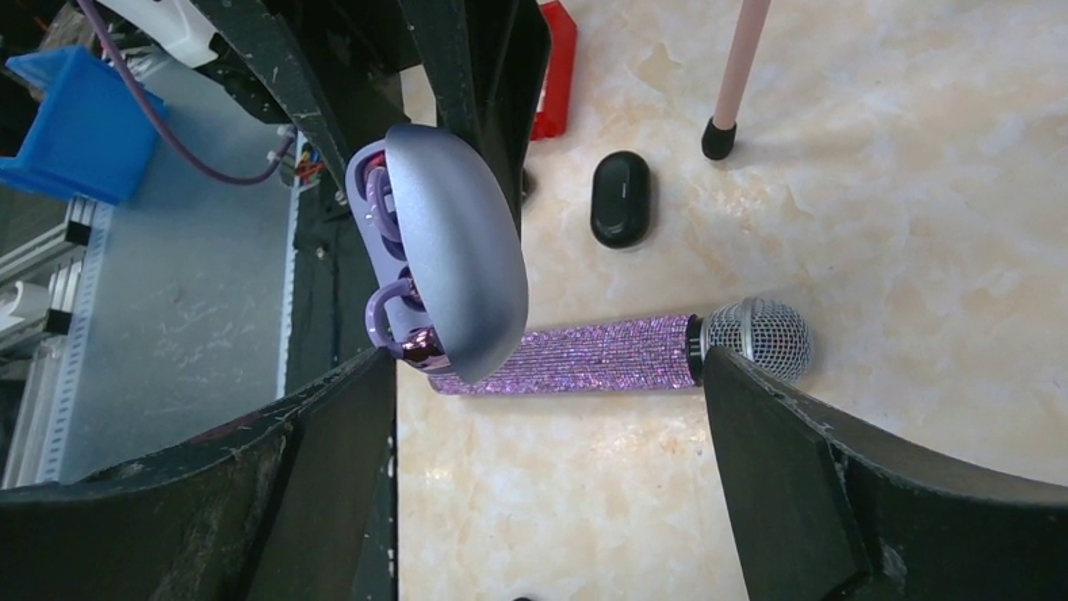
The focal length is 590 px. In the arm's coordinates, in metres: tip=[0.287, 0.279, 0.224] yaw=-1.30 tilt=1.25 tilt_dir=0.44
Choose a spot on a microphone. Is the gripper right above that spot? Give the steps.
Microphone: pixel (642, 353)
Where the gripper would land: (549, 360)
Error right in the image ~ -0.030 m (as if seen from straight overhead; perspective puts the point's pixel right of the landing spot)
Error up in the image ~ 0.038 m
Image right, in the arm's axes = (cos(yaw), sin(yaw)) = (cos(-1.30), sin(-1.30)) = (0.267, -0.964)
Image up, in the arm's axes = (-sin(yaw), cos(yaw)) = (0.964, 0.267)
Move = error right * image right + error up * image up = -0.030 * (0.267, -0.964) + 0.038 * (0.964, 0.267) = (0.029, 0.039) m
Target = tip + move = (0.287, 0.279) + (0.029, 0.039) = (0.316, 0.318) m
Length of the move = sqrt(0.029**2 + 0.039**2) = 0.049 m
Lined up (within 0.02 m)? 0.049 >= 0.02, so no
